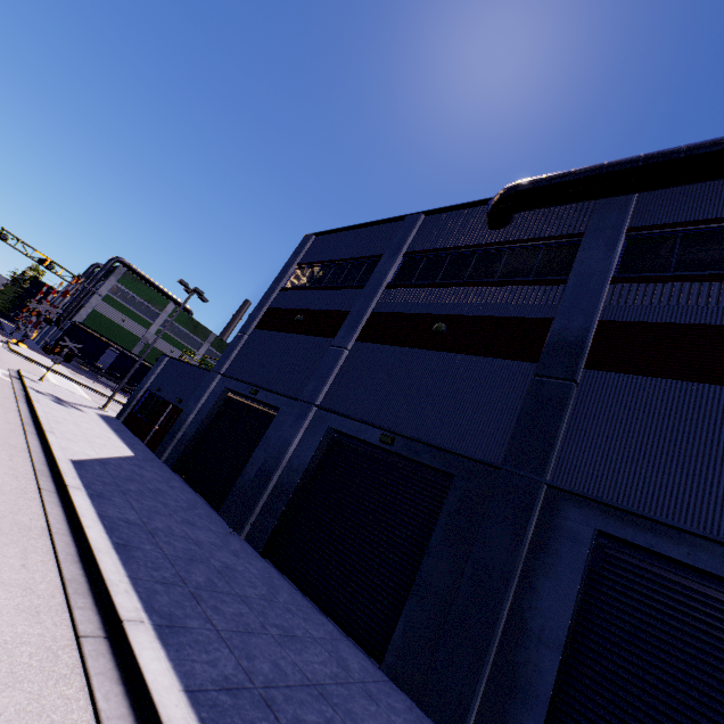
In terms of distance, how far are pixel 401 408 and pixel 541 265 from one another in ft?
20.7

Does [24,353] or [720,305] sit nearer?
[720,305]

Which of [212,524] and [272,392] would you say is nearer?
[212,524]

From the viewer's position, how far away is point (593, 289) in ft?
31.7

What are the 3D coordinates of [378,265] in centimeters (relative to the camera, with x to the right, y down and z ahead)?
(73, -426, 1611)

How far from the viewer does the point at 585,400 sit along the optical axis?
27.8ft

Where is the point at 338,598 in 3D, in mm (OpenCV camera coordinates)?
(-605, 6137, 9488)

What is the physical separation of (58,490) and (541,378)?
11804mm

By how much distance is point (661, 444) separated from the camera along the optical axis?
7238 mm

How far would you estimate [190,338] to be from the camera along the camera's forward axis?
59.5 m

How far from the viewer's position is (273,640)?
6501mm

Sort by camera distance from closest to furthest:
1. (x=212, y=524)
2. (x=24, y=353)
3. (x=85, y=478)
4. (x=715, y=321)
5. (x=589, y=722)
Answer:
(x=589, y=722), (x=715, y=321), (x=85, y=478), (x=212, y=524), (x=24, y=353)

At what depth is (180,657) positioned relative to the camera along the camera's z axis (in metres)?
4.78

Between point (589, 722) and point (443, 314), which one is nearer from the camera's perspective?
point (589, 722)

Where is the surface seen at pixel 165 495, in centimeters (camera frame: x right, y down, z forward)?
(-640, 436, 1187)

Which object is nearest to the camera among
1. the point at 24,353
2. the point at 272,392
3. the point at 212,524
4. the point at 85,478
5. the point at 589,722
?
the point at 589,722

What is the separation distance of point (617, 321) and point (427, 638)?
8.53m

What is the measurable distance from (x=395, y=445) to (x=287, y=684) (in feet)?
20.1

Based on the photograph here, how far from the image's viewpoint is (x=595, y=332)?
9.22 m

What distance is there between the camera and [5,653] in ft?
12.6

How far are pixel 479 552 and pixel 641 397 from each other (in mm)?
4815

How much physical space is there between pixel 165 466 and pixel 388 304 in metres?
12.4

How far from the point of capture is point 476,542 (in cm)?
792
